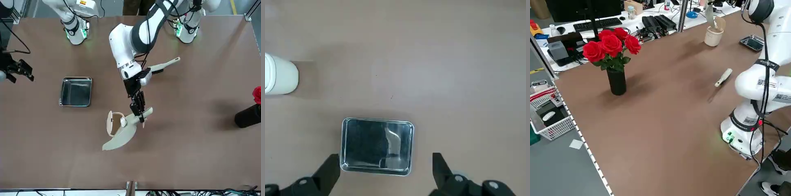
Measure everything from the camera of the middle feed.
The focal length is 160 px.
Query: How far does the camera sit from the tray seen at [377, 145]?
Result: 58.6 cm
Query: distance from camera to point [282, 161]?
Result: 60.1 cm
Query: Work out how far point [436, 85] is from the camera's viewpoint.
Result: 58.3 cm
Query: Depth reading at point [377, 177]?
Result: 59.8 cm
Query: Depth reading at point [269, 121]?
Result: 60.0 cm
Query: What depth does the camera see point [311, 72] at?
Result: 59.3 cm
Query: Quick one: depth of point [431, 38]?
Result: 57.8 cm
